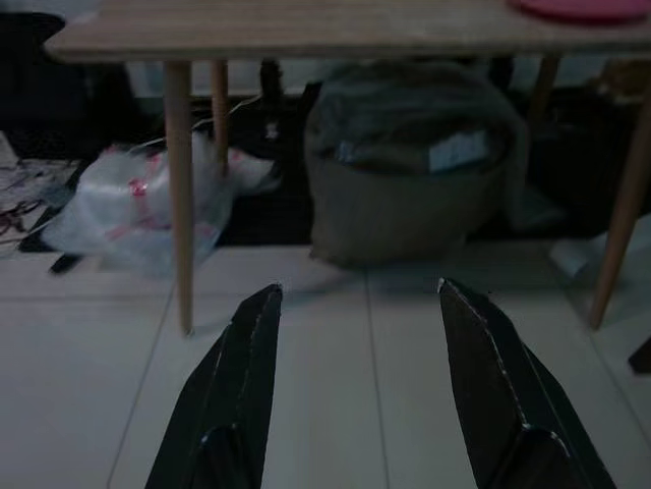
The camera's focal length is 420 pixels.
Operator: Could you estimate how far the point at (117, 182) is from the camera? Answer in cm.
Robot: Approximately 103 centimeters
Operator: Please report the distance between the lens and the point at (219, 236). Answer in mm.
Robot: Approximately 1163 millimeters
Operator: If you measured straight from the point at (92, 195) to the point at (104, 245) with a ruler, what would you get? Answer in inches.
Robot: Approximately 5 inches
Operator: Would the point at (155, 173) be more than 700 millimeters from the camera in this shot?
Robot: Yes
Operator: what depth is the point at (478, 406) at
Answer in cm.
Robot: Approximately 8 centimeters
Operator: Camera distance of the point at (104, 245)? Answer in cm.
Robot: Approximately 101 centimeters
